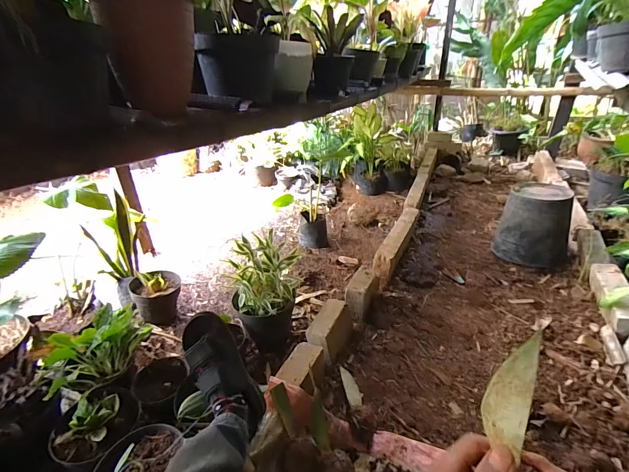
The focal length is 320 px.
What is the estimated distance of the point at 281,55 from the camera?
95.0 centimetres

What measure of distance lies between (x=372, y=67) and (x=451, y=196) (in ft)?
4.232

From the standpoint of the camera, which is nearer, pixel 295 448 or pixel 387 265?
pixel 295 448

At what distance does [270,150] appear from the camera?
2637mm

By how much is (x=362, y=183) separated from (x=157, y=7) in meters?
2.163

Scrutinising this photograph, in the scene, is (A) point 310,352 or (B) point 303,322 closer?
(A) point 310,352

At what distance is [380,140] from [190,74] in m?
1.985

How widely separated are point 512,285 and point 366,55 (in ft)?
3.955

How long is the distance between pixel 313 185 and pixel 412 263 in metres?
1.161

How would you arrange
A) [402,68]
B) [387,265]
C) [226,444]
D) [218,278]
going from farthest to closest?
1. [402,68]
2. [218,278]
3. [387,265]
4. [226,444]

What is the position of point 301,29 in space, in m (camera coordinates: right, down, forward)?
(-0.039, -0.640, 0.985)

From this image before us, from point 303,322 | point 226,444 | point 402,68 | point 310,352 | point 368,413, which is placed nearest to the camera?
point 226,444

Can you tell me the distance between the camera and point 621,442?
782 millimetres

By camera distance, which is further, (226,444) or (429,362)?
(429,362)

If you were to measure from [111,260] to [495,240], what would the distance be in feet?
5.812

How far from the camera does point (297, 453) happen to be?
0.711 m

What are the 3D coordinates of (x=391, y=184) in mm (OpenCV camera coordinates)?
(641, -429, 2645)

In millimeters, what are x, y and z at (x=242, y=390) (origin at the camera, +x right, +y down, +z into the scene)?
(-157, 337, 697)

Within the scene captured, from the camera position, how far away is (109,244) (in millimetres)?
1210

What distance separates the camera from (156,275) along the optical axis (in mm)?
1246

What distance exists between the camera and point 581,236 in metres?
1.553

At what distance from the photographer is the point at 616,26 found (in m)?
1.377

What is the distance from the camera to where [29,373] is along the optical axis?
31.34 inches
